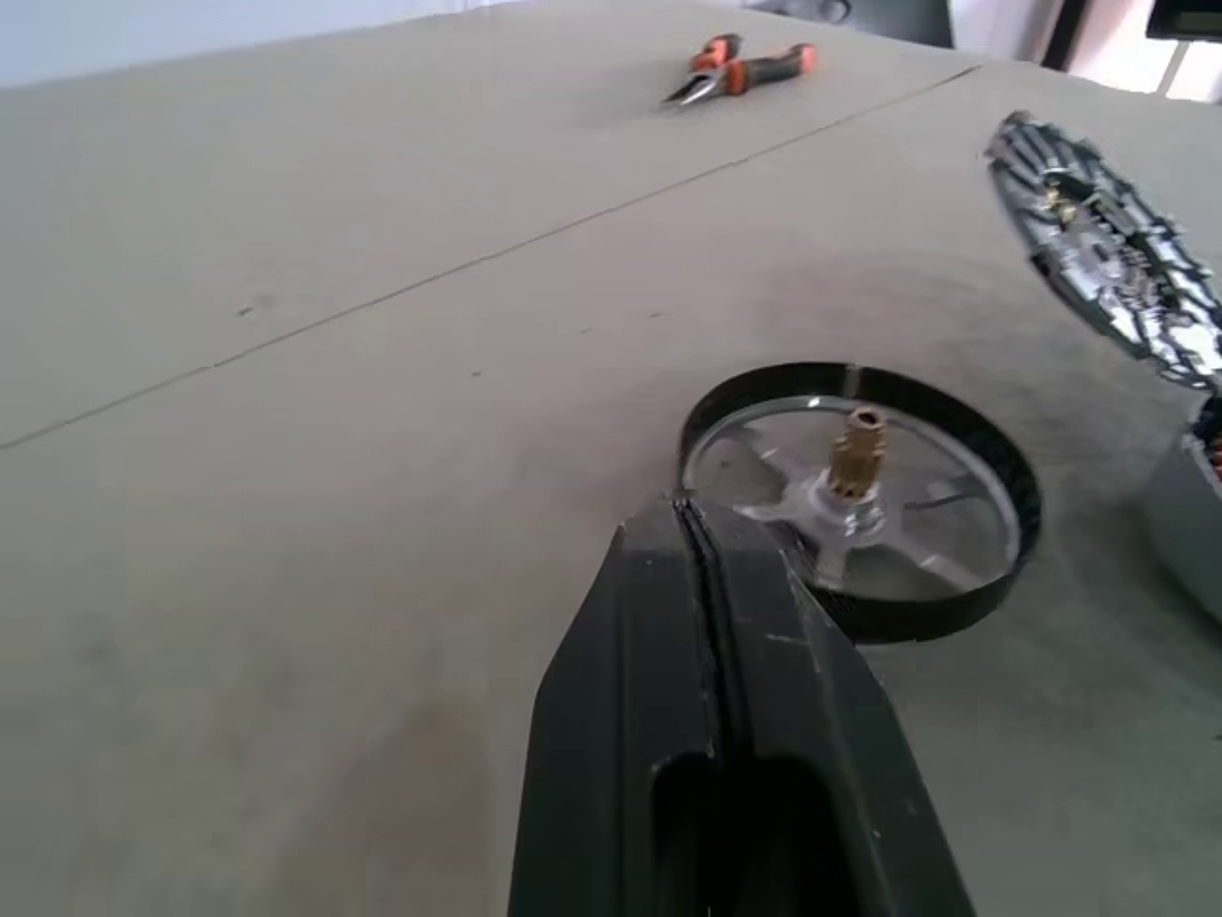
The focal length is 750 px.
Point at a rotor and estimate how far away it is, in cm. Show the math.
Position in the image: (860, 493)
Opposite edges: (745, 375), (999, 598)
Span in the image = √((999 − 745)² + (598 − 375)²) = 338 px
Actual span ≈ 8.7 cm
Depth = focal length × actual span / span in the image = 750 × 8.7 / 338 = 19.3 cm
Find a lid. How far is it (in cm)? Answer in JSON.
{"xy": [1108, 228], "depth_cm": 20.7}
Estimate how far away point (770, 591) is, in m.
0.072
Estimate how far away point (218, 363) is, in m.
0.241
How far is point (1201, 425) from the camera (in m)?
0.177
